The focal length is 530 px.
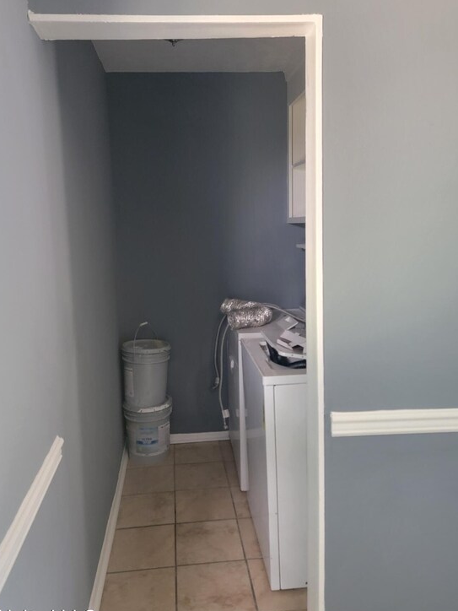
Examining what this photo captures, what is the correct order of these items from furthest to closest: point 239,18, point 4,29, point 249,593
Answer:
point 249,593
point 239,18
point 4,29

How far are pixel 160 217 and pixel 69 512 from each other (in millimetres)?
1974

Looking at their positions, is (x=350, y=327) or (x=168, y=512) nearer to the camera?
(x=350, y=327)

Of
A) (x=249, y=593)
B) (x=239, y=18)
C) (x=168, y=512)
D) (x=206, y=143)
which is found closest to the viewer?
(x=239, y=18)

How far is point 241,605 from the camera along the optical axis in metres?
2.02

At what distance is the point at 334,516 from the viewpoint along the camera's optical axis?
1.64 m

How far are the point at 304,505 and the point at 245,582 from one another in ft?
1.39

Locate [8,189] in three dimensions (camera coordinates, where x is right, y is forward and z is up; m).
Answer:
(-0.48, 1.13, 0.25)

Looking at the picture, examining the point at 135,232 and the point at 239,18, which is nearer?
the point at 239,18

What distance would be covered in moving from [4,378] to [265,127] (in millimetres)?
2538

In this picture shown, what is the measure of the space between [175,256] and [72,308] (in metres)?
1.50

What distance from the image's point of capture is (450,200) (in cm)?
155

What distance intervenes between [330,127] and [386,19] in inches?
12.9

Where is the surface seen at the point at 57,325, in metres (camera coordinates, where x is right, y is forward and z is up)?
(-0.51, 1.57, -0.06)

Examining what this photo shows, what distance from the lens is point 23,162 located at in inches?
49.2

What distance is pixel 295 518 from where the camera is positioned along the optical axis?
6.70 feet

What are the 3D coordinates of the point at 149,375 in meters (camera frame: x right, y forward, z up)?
(-0.46, 3.06, -0.40)

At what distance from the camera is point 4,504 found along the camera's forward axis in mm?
1048

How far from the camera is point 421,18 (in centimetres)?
146

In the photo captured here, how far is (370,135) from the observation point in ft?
4.89

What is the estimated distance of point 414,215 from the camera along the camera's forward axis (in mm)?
1545

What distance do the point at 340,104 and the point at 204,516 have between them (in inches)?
78.8
